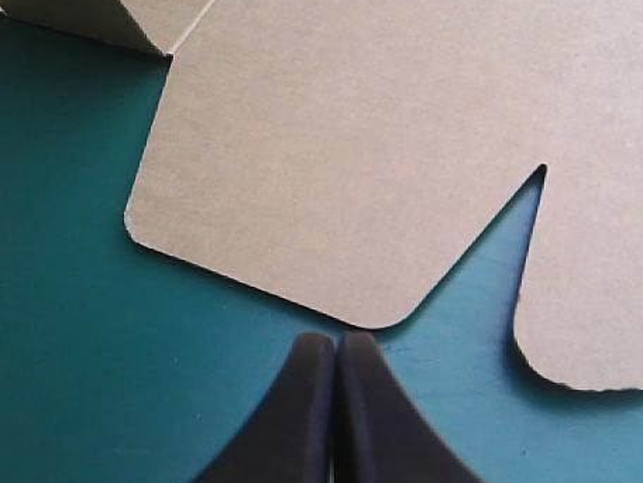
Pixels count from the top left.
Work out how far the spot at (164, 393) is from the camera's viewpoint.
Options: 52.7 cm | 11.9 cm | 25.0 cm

25.0 cm

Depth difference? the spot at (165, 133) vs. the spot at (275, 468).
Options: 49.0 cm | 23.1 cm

23.1 cm

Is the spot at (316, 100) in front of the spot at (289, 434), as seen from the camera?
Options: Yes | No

No

